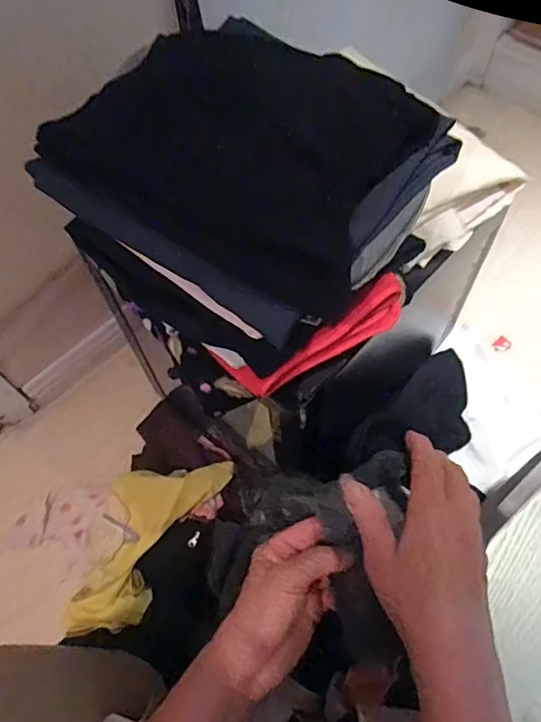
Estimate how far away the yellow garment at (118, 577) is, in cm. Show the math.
Edges: (232, 463), (66, 636)
True size ≈ 38.3 cm
Apparent size = √((232 - 66)² + (636 - 463)²) = 240 px
Focal length ≈ 530 px
Distance = focal length × true size / apparent size = 530 × 38.3 / 240 = 84.6 cm
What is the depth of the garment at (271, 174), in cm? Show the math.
Edges: (113, 79), (383, 267)
True size ≈ 30.2 cm
Apparent size = √((383 - 113)² + (267 - 79)²) = 329 px
Distance = focal length × true size / apparent size = 530 × 30.2 / 329 = 48.7 cm
